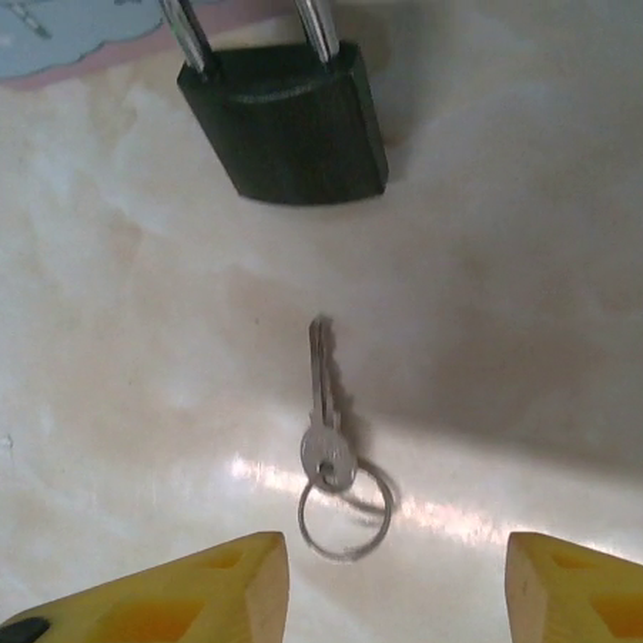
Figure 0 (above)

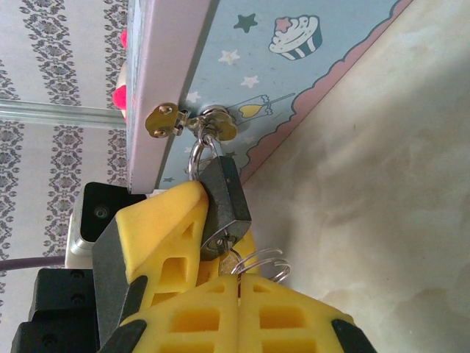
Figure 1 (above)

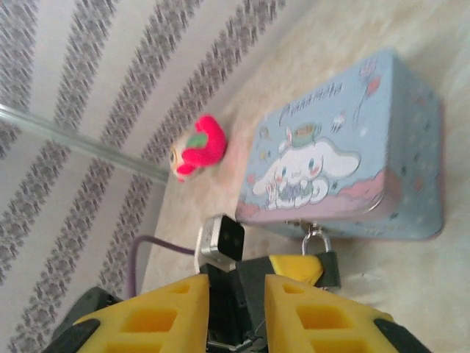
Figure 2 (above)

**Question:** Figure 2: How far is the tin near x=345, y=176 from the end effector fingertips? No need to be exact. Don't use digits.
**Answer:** Five inches.

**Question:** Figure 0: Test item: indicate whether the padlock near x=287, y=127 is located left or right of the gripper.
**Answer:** Left.

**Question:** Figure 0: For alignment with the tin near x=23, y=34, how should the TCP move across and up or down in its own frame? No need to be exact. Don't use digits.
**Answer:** Left by three inches and up by three inches.

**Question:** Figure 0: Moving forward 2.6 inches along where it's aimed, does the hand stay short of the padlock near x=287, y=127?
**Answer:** No.

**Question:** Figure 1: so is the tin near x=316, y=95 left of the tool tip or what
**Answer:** No.

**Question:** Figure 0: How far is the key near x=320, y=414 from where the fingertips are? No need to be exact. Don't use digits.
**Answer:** Two inches.

